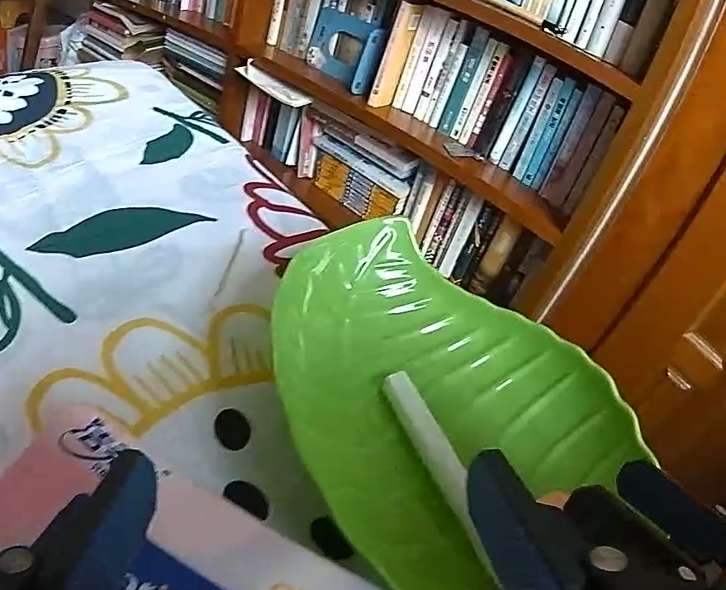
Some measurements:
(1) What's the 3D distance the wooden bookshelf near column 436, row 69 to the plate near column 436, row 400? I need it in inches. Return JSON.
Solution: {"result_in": 29}
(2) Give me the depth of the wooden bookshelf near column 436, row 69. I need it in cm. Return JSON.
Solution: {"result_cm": 82}
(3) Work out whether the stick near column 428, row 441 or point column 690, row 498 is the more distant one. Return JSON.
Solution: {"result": "stick near column 428, row 441"}
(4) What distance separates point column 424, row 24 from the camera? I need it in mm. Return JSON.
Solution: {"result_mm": 787}
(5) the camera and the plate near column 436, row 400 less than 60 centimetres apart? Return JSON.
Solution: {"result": true}
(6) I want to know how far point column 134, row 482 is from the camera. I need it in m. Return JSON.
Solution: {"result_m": 0.09}
